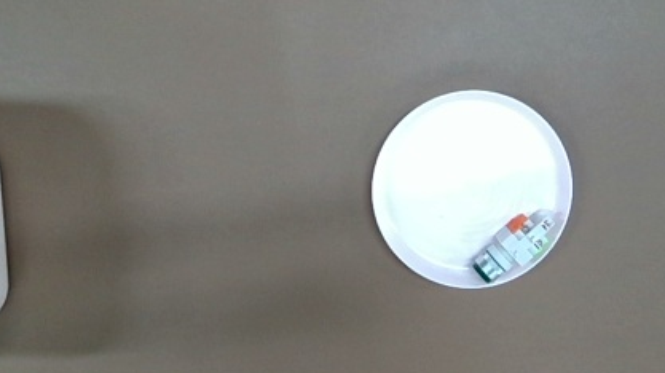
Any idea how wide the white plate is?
Looks like 184 mm.
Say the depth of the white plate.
I'd say 579 mm.
